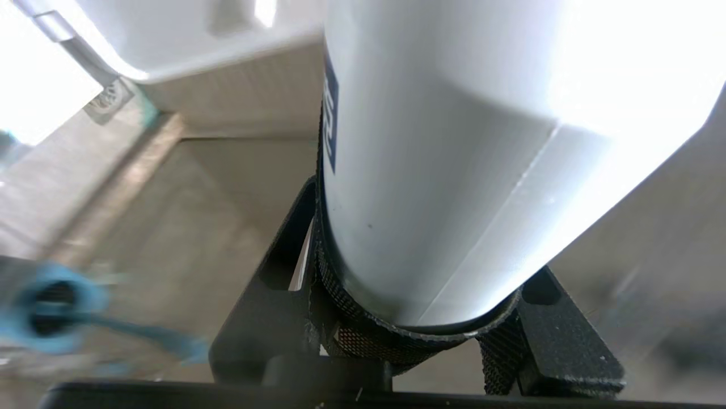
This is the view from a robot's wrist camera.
the point at (49, 68) depth from viewpoint - 280 mm
depth of the point at (96, 22) - 254 mm
the point at (167, 45) depth estimate - 270 mm
the point at (243, 364) depth from viewpoint - 66 mm
the point at (40, 92) observed depth - 279 mm
the point at (189, 45) ↔ the point at (588, 377) distance - 306 mm
more distant of the point at (189, 45) / the point at (588, 377) - The point at (189, 45)
